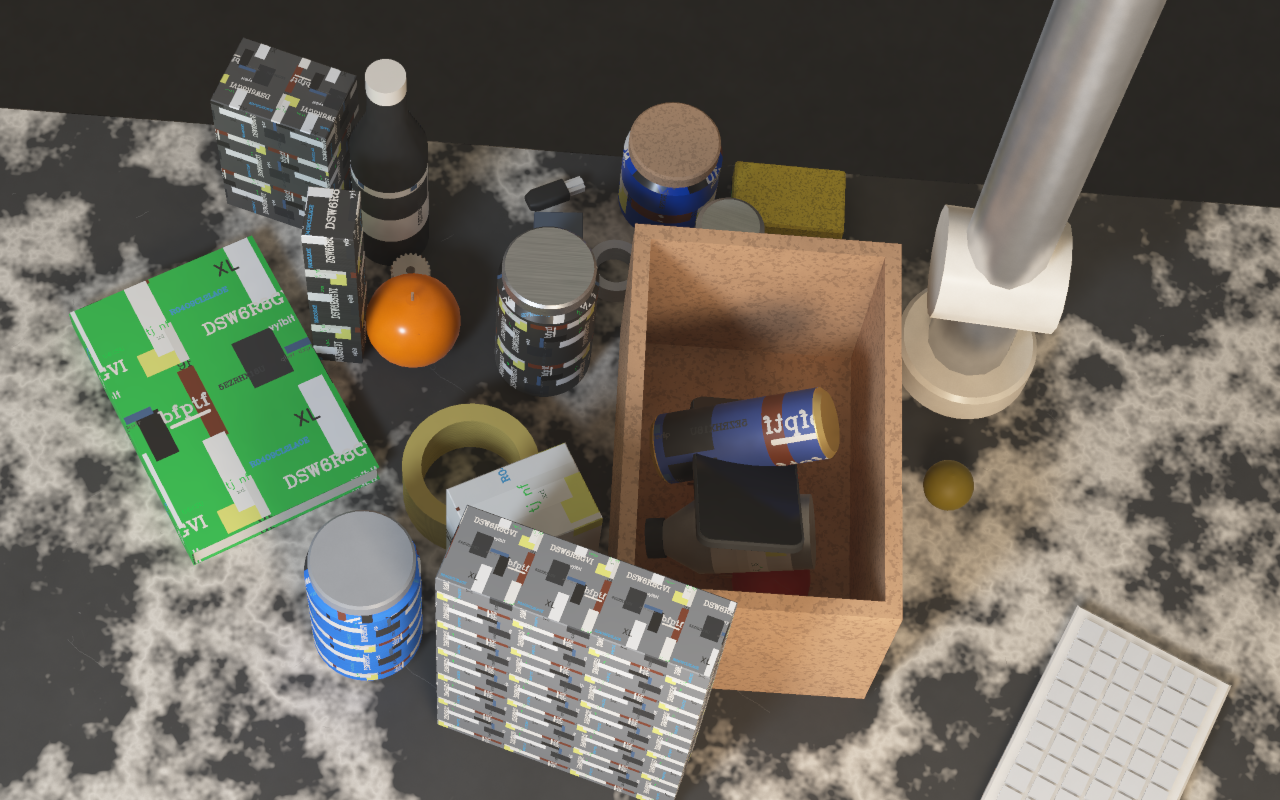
* **range to the jar at pixel (364, 594) (centimeters):** 164
* **camera proximity the point at (768, 177) vs the point at (529, 681):** point at (529, 681)
* **depth to the book at pixel (224, 399) (centimeters):** 183
* **the jar at pixel (364, 594) → the book at pixel (224, 399) length (centimeters):** 27
* **closer: the point at (1163, 97) or the plug at pixel (553, 193):** plug at pixel (553, 193)
* **camera range to the point at (753, 156) (centimeters):** 284
* **less depth (the point at (1027, 28) vs the point at (174, 378)):** point at (174, 378)
* **the plug at pixel (553, 193) ↔ the point at (732, 663) distance (centimeters):** 45
